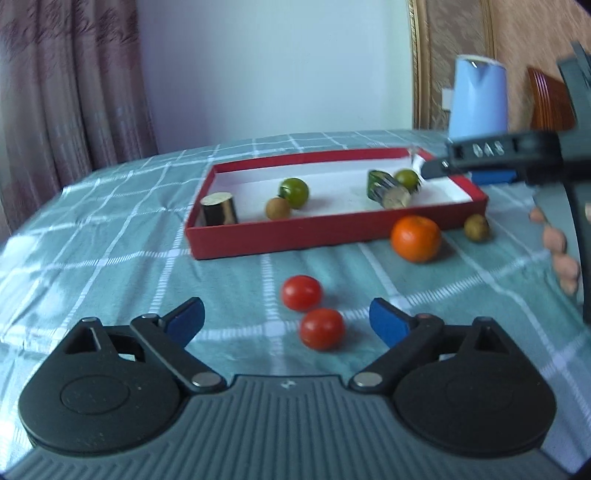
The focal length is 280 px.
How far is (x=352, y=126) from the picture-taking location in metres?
1.126

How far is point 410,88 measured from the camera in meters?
0.982

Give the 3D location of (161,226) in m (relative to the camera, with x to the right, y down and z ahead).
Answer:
(-0.152, -0.009, 0.309)

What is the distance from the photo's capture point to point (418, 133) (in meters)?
0.690

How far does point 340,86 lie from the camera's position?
104.3 centimetres

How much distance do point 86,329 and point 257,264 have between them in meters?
0.170

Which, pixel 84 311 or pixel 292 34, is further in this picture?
pixel 292 34

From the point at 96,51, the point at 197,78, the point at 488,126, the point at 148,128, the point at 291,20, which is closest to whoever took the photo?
the point at 488,126

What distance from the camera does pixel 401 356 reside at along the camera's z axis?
0.068 metres

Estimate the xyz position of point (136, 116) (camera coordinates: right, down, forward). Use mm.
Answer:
(-751, -590, 1134)

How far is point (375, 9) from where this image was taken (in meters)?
0.821

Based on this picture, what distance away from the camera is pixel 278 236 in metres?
0.239

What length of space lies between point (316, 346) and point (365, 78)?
1.163 metres

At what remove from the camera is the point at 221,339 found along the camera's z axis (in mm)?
168

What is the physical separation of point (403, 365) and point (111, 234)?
35.3 cm

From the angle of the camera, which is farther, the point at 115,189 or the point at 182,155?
the point at 182,155

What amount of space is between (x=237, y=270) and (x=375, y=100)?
110.1cm

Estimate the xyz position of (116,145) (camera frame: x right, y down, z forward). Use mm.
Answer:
(-790, -411, 1044)

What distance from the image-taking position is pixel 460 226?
0.256 meters

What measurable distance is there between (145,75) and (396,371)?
4.913 ft

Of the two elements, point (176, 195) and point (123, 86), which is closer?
point (176, 195)

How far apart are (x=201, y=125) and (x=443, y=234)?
122.6cm

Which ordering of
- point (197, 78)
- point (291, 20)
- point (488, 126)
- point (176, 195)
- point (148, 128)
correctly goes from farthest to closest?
point (148, 128)
point (197, 78)
point (291, 20)
point (488, 126)
point (176, 195)
